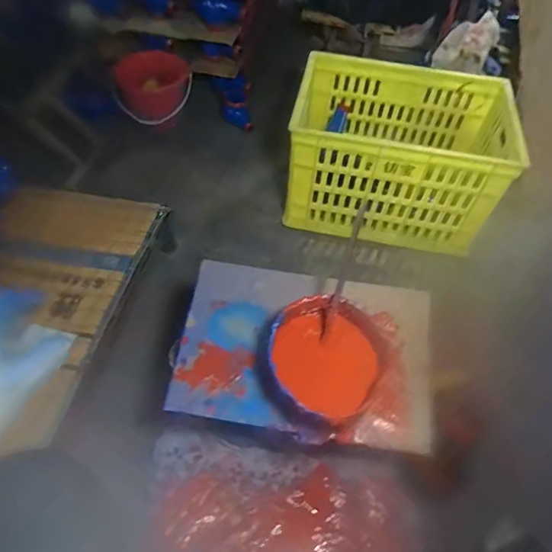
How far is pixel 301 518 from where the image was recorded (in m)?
0.758

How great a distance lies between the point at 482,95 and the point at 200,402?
1.000 meters

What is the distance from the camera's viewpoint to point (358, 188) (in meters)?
1.051

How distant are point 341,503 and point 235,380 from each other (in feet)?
1.035

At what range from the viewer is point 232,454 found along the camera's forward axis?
2.663ft

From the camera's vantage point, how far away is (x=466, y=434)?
89.9 cm

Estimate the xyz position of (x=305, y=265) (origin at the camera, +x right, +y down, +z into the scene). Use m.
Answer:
(0.073, -0.025, 1.111)

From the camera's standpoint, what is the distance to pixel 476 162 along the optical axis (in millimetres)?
941

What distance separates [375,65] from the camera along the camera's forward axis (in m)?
1.112

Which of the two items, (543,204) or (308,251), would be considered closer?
(308,251)

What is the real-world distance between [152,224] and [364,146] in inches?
19.37

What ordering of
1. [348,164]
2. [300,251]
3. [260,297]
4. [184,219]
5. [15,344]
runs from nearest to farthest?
[260,297]
[15,344]
[348,164]
[300,251]
[184,219]

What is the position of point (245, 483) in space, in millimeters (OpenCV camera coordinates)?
(-54, 364, 786)

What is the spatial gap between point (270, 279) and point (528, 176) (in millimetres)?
1005

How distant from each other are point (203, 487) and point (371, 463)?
308 millimetres

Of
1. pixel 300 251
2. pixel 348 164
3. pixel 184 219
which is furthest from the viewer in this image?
pixel 184 219

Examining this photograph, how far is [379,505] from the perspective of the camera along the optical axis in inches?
30.68

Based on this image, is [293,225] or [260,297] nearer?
[260,297]

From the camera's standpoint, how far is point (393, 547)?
0.735 m

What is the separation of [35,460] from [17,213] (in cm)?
51.2

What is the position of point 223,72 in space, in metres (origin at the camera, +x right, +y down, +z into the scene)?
(-0.171, -0.669, 1.475)

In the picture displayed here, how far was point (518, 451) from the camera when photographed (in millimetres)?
842
